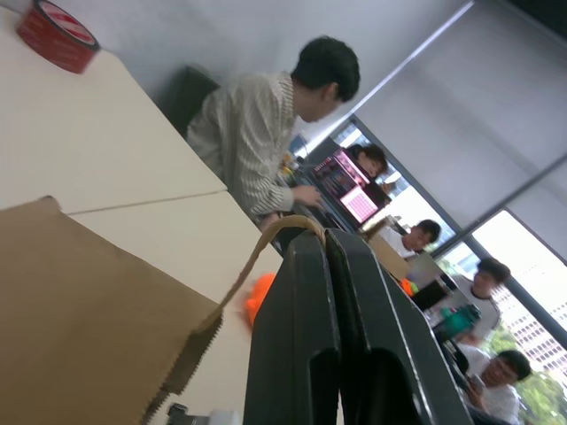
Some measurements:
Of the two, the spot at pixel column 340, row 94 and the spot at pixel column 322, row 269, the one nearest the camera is the spot at pixel column 322, row 269.
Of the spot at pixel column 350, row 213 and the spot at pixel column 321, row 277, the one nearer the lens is the spot at pixel column 321, row 277.
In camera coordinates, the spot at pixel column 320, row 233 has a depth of three inches.
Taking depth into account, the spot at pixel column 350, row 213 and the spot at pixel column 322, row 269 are fifty-two inches apart.
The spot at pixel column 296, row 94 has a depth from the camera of forty inches.
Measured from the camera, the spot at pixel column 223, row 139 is thirty-seven inches away.
